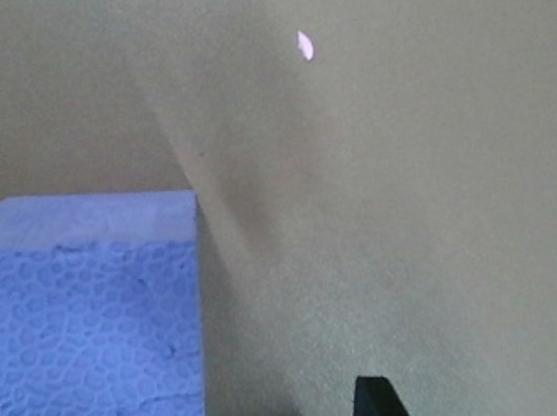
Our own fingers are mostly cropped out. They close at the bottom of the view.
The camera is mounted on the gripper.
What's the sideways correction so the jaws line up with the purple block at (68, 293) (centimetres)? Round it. From here, 2 cm to the left.
